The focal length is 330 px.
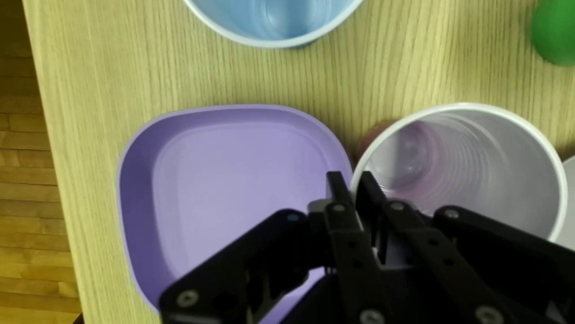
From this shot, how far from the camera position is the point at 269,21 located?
0.26m

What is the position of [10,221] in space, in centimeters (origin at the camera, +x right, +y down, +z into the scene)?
(-100.5, 21.2, 118.4)

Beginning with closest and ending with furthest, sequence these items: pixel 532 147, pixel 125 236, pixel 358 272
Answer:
1. pixel 358 272
2. pixel 532 147
3. pixel 125 236

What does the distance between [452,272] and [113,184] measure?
0.939 ft

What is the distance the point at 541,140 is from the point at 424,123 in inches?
3.77

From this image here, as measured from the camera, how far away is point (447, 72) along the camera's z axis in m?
0.25

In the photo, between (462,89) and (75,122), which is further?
(75,122)

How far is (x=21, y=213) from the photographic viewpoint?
1.17 meters

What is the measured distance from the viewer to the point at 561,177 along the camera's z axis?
0.514 ft

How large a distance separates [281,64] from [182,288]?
20.5 cm

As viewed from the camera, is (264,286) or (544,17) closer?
(264,286)

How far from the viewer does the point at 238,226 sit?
0.29 metres

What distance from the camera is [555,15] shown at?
0.21 meters

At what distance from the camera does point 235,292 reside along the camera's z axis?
0.290ft

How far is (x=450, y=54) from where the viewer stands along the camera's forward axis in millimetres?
244

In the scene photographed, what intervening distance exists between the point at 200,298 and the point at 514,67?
0.873ft

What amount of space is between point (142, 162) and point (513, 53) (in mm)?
298

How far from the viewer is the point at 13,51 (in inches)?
41.58

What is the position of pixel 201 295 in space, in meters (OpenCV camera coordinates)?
(-0.023, 0.035, 0.086)

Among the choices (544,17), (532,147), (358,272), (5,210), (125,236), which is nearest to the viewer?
(358,272)

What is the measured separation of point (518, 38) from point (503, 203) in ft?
0.43

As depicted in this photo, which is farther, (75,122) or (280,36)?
(75,122)

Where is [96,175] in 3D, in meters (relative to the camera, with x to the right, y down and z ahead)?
(-0.171, 0.012, 0.292)
